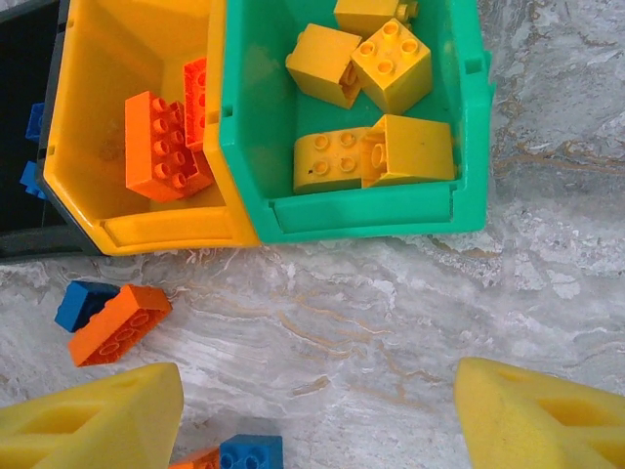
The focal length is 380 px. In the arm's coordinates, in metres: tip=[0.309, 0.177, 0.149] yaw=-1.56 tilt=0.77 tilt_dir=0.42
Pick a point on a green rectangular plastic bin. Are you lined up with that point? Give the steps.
Green rectangular plastic bin: pixel (469, 128)
Going straight down, the gripper lands at: (403, 352)
Error right in the picture ≈ 0.044 m
Error up in the picture ≈ 0.091 m
Picture right, in the arm's axes = (cos(yaw), sin(yaw)) = (cos(-1.56), sin(-1.56)) = (0.011, -1.000)
Picture up, in the arm's axes = (-sin(yaw), cos(yaw)) = (1.000, 0.011)
Move = error right × picture right + error up × picture up = 0.044 × (0.011, -1.000) + 0.091 × (1.000, 0.011) = (0.091, -0.043) m
Goal = tip + move = (0.309, 0.177) + (0.091, -0.043) = (0.400, 0.134) m
Length of the move = √(0.091² + (-0.043)²) = 0.101 m
Lined up (within 0.02 m)? 0.101 ≥ 0.02, so no
